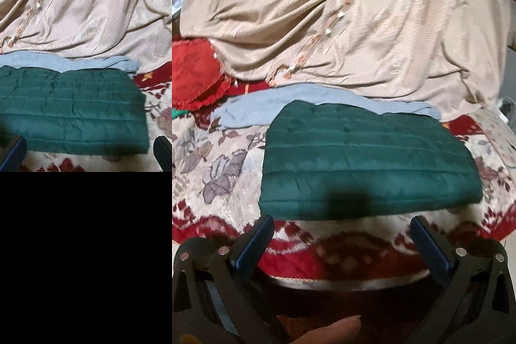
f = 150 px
* **range to point [16, 20] (inches):** 24.5
* **lens-to-point [42, 73] distance (inches):** 17.1
* **point [17, 139] z distance from camera (inches):** 3.8
* **point [100, 90] distance from lens (inches):** 14.4
